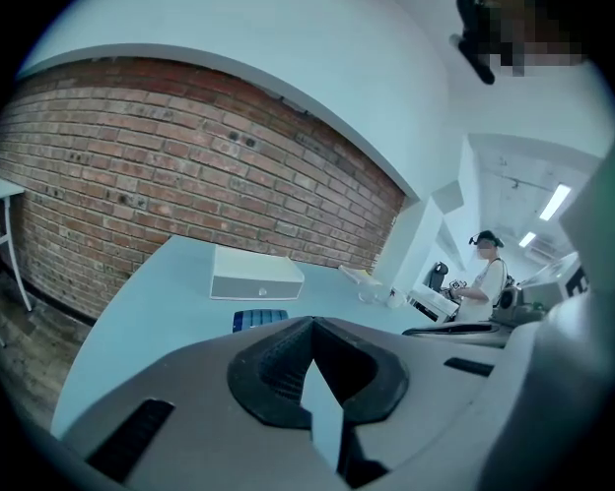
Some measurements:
Does the surface at (388, 187) appear deeper in the image than the surface at (375, 268)? No.
what is distance of the surface at (179, 212) to the camera
Use centimeters. 46.4
Please give distance of the surface at (186, 218) from the surface at (179, 212). Use centimeters. 3.8
Tell me which of the surface at (239, 240) and the surface at (368, 238) sits nearer to the lens. surface at (239, 240)
Depth of the surface at (186, 218) from the viewer, in centimeters? 48.4
What's the camera's distance to the surface at (396, 295), in centimeters? 59.2
